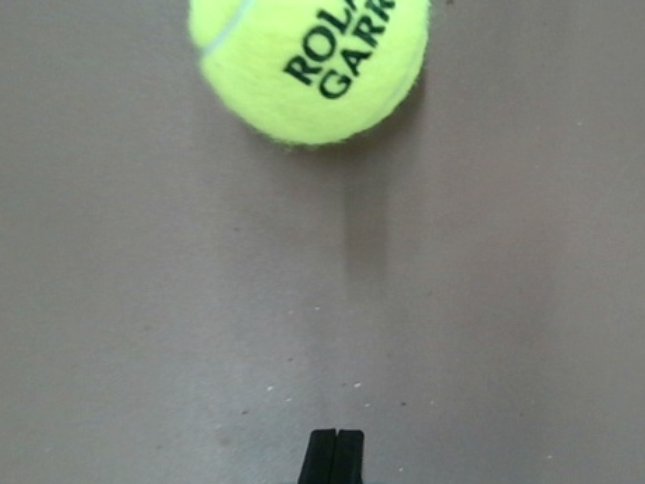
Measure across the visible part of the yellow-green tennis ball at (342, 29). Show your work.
Physical span ≈ 5.9 cm
Opposite edges: (189, 29), (426, 29)
Span in the image = 426 - 189 = 237 px
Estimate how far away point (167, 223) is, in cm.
20.2
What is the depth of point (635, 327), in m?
0.24
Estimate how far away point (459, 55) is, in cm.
19.8
